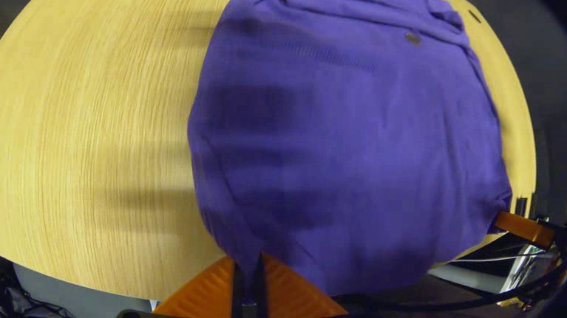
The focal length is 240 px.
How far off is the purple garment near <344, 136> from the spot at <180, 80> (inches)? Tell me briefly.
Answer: I get 5.6 in.
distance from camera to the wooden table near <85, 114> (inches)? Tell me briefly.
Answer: About 5.7 in.
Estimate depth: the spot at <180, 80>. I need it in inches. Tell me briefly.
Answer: It's about 6.6 in away.
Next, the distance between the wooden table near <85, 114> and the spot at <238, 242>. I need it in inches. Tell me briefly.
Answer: The distance is about 6.8 in.
